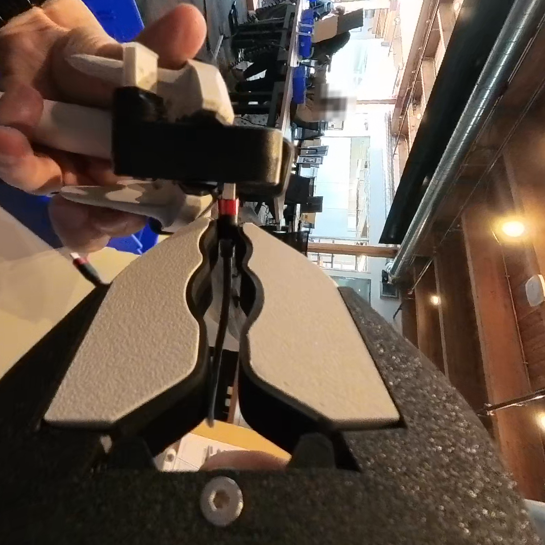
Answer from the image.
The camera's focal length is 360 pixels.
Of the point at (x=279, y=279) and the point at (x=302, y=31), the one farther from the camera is the point at (x=302, y=31).
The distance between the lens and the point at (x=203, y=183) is 13.1 centimeters.
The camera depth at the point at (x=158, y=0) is 208.7 centimeters.
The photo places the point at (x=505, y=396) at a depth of 428.0 centimeters.
